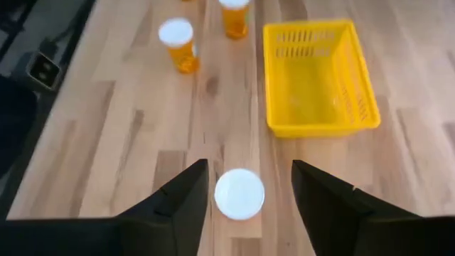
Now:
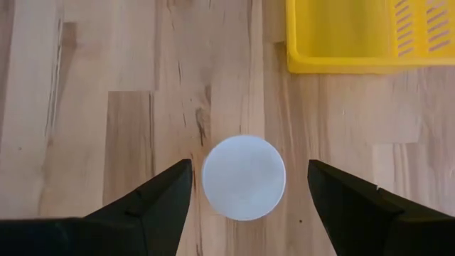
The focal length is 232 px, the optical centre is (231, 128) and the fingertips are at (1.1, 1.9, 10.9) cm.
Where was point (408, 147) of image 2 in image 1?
[366, 187]
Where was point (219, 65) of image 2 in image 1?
[229, 134]
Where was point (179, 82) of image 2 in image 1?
[203, 144]
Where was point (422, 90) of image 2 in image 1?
[371, 149]
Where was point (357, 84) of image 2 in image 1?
[323, 145]
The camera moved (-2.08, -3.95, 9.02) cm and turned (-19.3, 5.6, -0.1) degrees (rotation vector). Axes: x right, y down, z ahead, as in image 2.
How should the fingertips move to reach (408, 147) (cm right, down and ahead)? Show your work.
In image 1: (366, 187)
Lens distortion: small
Without the rotation = (366, 187) rotated by (19.3, -5.6, 0.1) degrees = (334, 107)
Parallax in x = 334 - 408 = -74 px
Pixels from centre = 334 - 231 = 103 px
Depth = (focal length * move right - pixels from centre * move ahead) / parallax = (232 * (-2.08) - 103 * 9.02) / (-74) = (-482.56 - 929.06) / (-74) = -1411.62 / (-74) = 19.1 cm
Right of the camera = (x - centre x) * depth / focal length = (408 - 231) * 19.1 / 232 = 14.6 cm
Down from the camera = (y - centre y) * depth / focal length = (147 - 128) * 19.1 / 232 = 1.6 cm
Offset = (right, down, depth) - fingertips = (14.6, 1.6, 19.1) - (1.1, 1.9, 10.9) = (13.5, -0.3, 8.2) cm
If I closed now, would that point be between the fingertips? no
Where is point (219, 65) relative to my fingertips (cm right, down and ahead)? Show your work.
In image 1: (229, 134)
Lens distortion: small, but the shift is too small to rely on once the turn is undone
Depth ≈ 19.7 cm
Right of the camera = (x - centre x) * depth / focal length = (219 - 231) * 19.7 / 232 = -1.0 cm
Down from the camera = (y - centre y) * depth / focal length = (65 - 128) * 19.7 / 232 = -5.3 cm
Offset = (right, down, depth) - fingertips = (-1.0, -5.3, 19.7) - (1.1, 1.9, 10.9) = (-2.1, -7.2, 8.8) cm
If I closed now, would that point be between the fingertips? no
